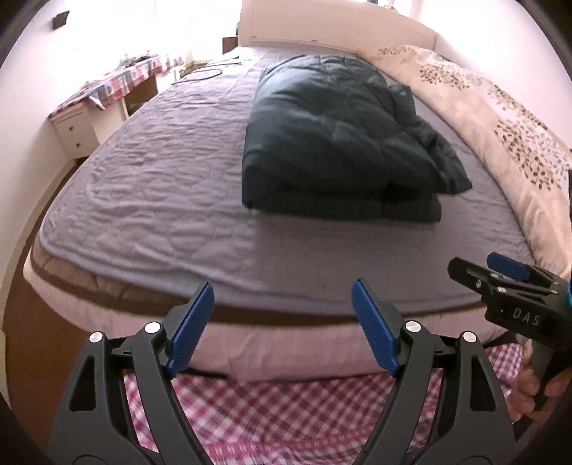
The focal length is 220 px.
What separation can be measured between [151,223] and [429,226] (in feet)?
1.14

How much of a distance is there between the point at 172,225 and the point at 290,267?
0.443ft

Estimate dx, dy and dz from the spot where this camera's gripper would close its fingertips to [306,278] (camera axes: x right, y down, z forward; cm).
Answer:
(2.2, 0.8, 6.8)

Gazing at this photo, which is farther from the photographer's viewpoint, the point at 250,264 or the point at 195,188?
the point at 195,188

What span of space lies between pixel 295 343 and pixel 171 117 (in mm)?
475

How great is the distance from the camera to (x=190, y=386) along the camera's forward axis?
17.8 cm

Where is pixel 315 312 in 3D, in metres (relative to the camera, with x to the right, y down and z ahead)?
(0.029, 0.070, 0.183)

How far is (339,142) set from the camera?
177mm

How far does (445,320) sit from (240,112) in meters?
0.49

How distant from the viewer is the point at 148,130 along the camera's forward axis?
0.35 m

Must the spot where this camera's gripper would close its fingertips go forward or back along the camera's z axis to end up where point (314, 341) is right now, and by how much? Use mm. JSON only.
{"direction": "forward", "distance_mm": 50}

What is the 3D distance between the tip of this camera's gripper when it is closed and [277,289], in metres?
0.06

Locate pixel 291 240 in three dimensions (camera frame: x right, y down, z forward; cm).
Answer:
(0.8, 0.9, 22.0)

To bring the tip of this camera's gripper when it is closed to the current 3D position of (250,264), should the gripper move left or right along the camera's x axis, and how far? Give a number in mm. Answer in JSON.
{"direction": "left", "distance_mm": 30}

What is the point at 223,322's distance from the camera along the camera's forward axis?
7.08 inches

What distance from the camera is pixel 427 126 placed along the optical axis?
0.707 feet

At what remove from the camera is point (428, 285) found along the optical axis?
199 mm

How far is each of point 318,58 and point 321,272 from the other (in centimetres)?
30.4

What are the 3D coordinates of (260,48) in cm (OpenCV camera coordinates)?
(-15.0, -123.4, 108.5)

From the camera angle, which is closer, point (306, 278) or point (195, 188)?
point (306, 278)

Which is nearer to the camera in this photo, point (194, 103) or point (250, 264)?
point (250, 264)

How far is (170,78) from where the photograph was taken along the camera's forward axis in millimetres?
1435

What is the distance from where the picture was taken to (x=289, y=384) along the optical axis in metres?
0.20

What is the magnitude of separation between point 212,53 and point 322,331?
3.74 meters

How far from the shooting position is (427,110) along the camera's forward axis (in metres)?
0.60

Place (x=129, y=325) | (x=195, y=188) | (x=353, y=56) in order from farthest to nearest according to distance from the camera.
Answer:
(x=353, y=56), (x=195, y=188), (x=129, y=325)

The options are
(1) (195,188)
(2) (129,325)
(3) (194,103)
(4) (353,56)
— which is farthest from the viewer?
(4) (353,56)
